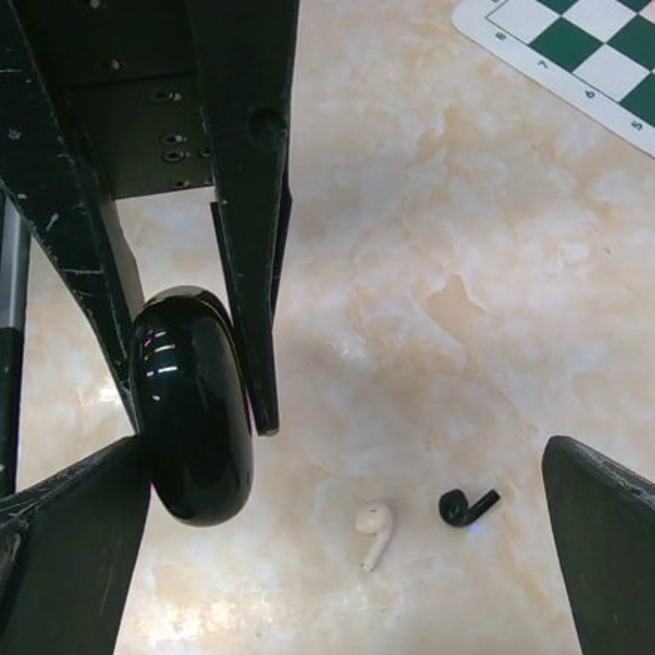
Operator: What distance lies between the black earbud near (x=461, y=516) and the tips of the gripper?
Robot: ~17.8 cm
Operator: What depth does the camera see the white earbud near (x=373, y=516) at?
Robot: ~31.1 cm
